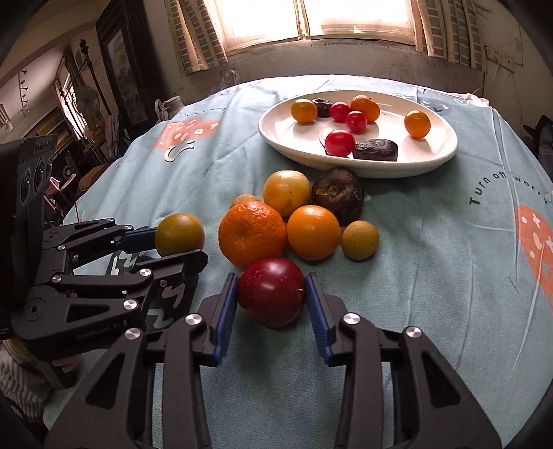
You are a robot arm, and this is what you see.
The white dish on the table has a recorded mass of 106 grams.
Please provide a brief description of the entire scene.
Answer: Black robotic grippers reach over a table covered with a pale blue cloth, and a dark red round fruit sits between the central fingers. Orange, yellowish and dark brown pieces lie in a group behind it, with a white dish of similar items further back. A window with patterned curtains is visible in the background.
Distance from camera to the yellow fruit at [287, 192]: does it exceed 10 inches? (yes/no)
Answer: No
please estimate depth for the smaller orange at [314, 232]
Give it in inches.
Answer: 5.0
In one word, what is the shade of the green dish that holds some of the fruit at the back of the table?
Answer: White
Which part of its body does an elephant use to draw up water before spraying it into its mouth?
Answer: An elephant uses its trunk to draw up water.
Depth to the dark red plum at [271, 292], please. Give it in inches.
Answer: 4.0
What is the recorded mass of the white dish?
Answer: 106 grams
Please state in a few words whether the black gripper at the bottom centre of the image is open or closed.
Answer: Partly open, around a fruit
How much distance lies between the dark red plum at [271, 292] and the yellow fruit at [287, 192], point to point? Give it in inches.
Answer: 3.0
